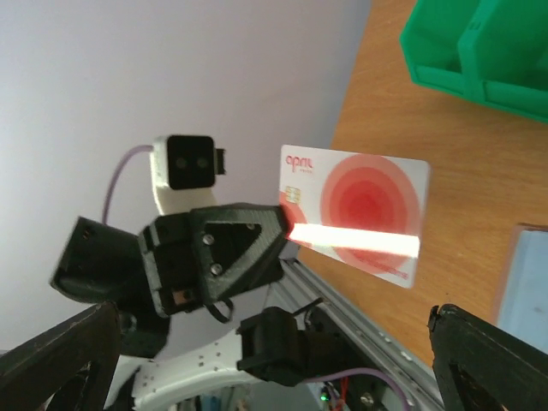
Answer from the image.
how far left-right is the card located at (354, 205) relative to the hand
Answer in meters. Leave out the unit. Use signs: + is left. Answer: -0.037
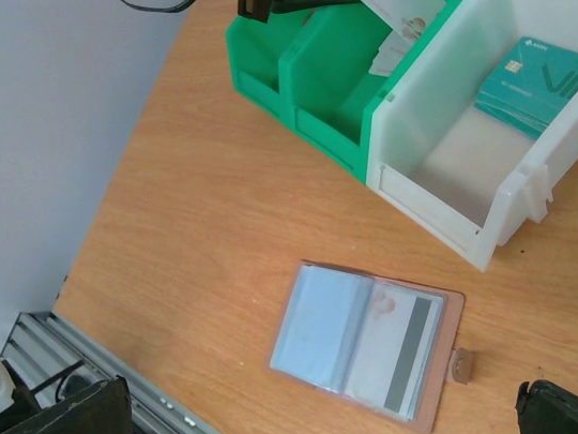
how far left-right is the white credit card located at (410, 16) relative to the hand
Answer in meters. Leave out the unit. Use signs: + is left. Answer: -0.073
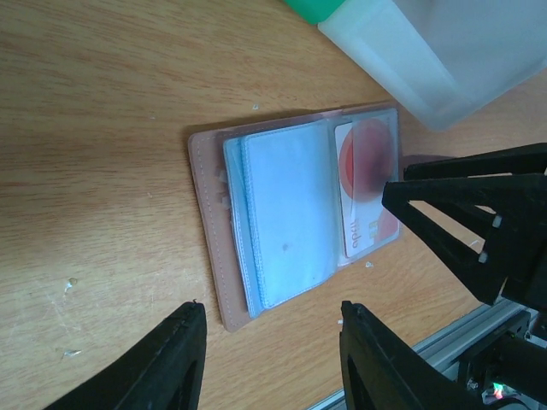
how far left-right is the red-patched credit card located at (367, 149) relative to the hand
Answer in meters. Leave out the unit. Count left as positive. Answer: -0.059
